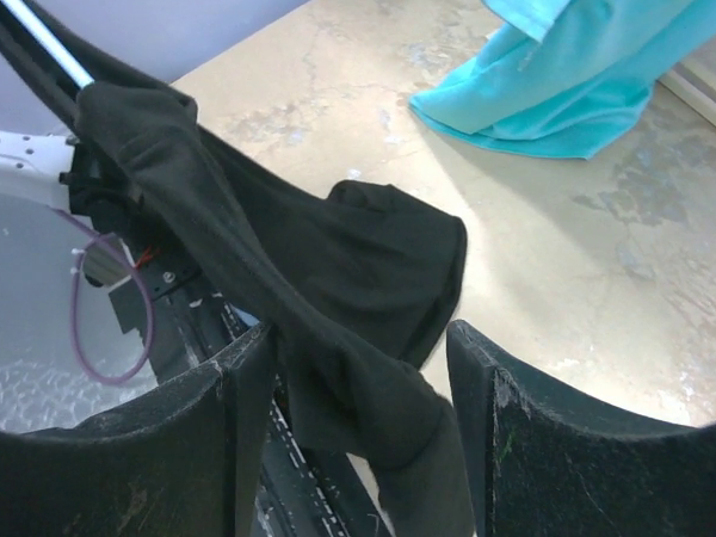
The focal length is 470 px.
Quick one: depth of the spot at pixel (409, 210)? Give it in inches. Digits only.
21.4
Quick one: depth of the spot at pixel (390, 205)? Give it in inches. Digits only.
21.5
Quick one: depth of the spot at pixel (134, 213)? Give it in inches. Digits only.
20.9
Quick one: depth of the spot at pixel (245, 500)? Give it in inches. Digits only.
4.1
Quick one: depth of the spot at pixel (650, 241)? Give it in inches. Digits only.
19.3
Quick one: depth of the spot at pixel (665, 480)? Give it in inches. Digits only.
1.7
